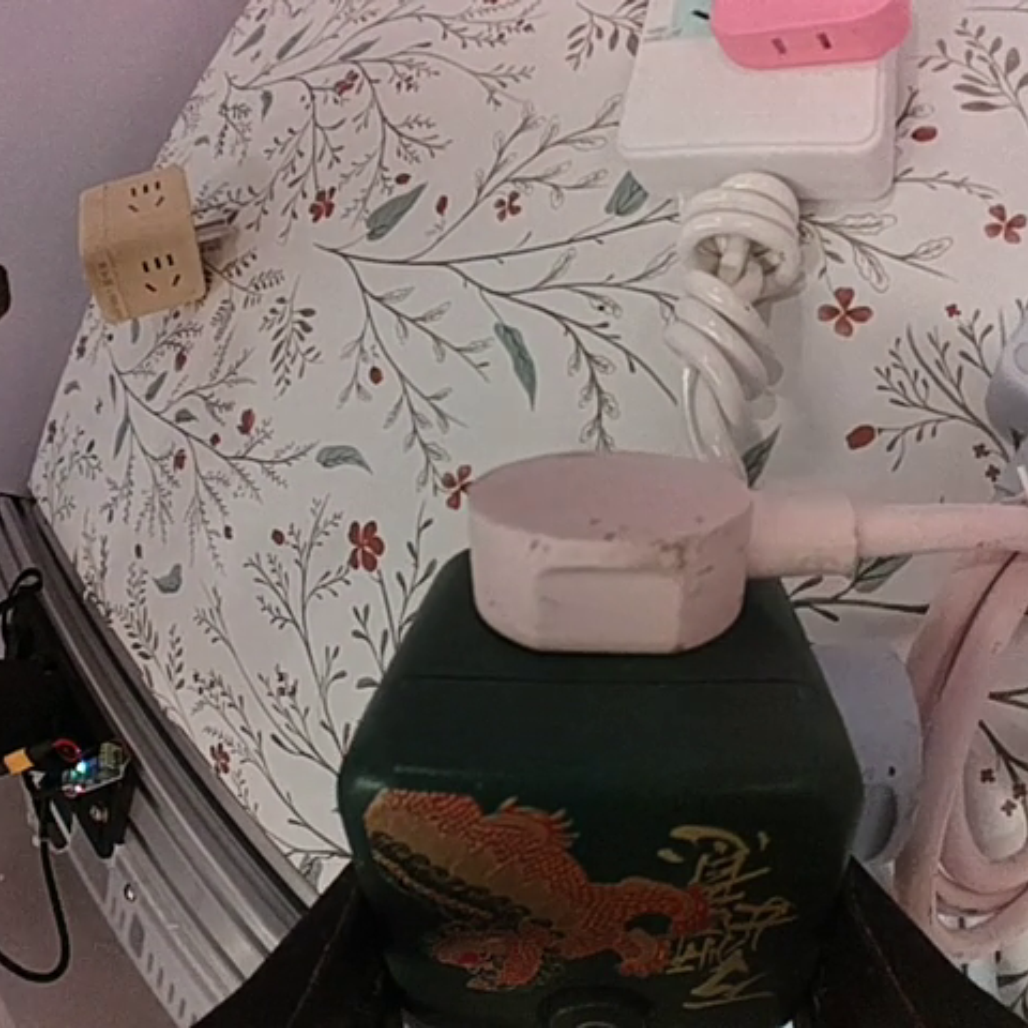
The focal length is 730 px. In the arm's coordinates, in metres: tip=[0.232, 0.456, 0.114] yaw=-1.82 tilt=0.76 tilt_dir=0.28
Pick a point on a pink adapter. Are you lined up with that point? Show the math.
Pink adapter: pixel (765, 33)
Where the gripper would land if lowered straight down: (598, 888)
Offset right in the image ≈ 0.031 m
Offset up in the image ≈ 0.187 m
Image right, in the arm's axes = (cos(yaw), sin(yaw)) = (cos(-1.82), sin(-1.82)) = (-0.247, -0.969)
Image up, in the arm's axes = (-sin(yaw), cos(yaw)) = (0.969, -0.247)
Move = offset right · image right + offset up · image up = 0.031 · (-0.247, -0.969) + 0.187 · (0.969, -0.247) = (0.174, -0.076) m
Goal = tip + move = (0.232, 0.456) + (0.174, -0.076) = (0.406, 0.380) m
Length of the move = √(0.174² + (-0.076)²) = 0.190 m
Lined up (within 0.02 m)? 0.190 ≥ 0.02, so no
